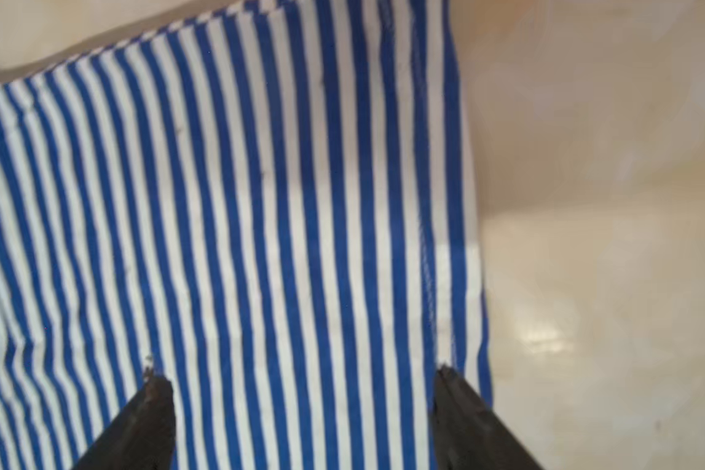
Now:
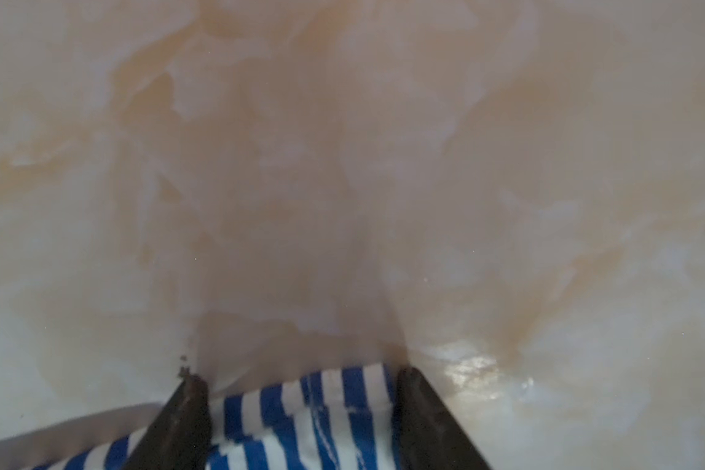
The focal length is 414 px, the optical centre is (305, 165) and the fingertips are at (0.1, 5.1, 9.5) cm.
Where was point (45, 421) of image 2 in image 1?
[172, 2]
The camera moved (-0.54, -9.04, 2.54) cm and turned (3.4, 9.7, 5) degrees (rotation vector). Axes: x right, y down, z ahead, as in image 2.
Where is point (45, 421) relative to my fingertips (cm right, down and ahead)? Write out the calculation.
Match in image 1: (172, 2)
Lens distortion: small, but non-square pixels can throw off triangulation
Estimated depth ≈ 9.7 cm
Right of the camera ≈ -6.1 cm
Down from the camera ≈ 5.6 cm
Offset = (right, down, depth) − fingertips = (-6.1, 5.6, 9.7) − (0.1, 5.1, 9.5) = (-6.2, 0.5, 0.2) cm
Between the fingers? no
